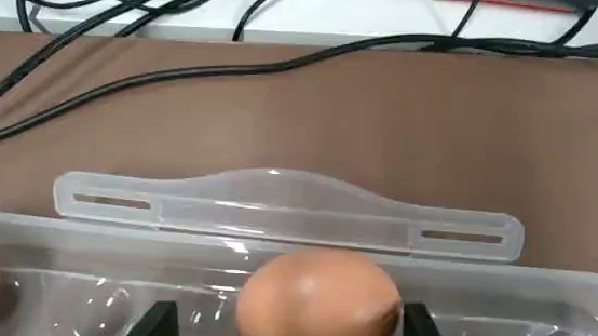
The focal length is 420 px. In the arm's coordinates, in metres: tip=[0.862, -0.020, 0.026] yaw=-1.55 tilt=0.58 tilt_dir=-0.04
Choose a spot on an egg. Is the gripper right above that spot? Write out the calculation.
Egg: pixel (317, 310)
Spot straight below the gripper: (292, 311)
Error right in the image ~ 0.009 m
Error up in the image ~ -0.002 m
Image right, in the arm's axes = (cos(yaw), sin(yaw)) = (cos(-1.55), sin(-1.55)) = (0.021, -1.000)
Image up, in the arm's axes = (-sin(yaw), cos(yaw)) = (1.000, 0.021)
Move = error right * image right + error up * image up = 0.009 * (0.021, -1.000) + (-0.002) * (1.000, 0.021) = (-0.002, -0.009) m
Target = tip + move = (0.862, -0.020) + (-0.002, -0.009) = (0.860, -0.029) m
Distance to move = sqrt((-0.002)**2 + (-0.009)**2) = 0.009 m
Lined up (within 0.02 m)? 0.009 < 0.02, so yes
